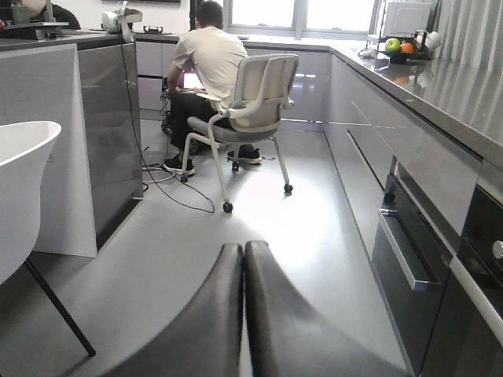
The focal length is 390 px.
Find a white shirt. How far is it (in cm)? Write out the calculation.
Pixel: (215, 51)
Edges: (199, 77), (232, 34)
Size in the image = sqrt((232 - 199)^2 + (77 - 34)^2) = 54 px
Real size ≈ 33.6 cm
Depth = focal length * real size / size in the image = 390 * 33.6 / 54 = 242.7 cm
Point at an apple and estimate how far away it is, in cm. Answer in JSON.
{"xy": [391, 46], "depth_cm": 208.9}
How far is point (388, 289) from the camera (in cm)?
139.4
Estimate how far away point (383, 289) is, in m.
1.477
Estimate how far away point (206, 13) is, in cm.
242.1
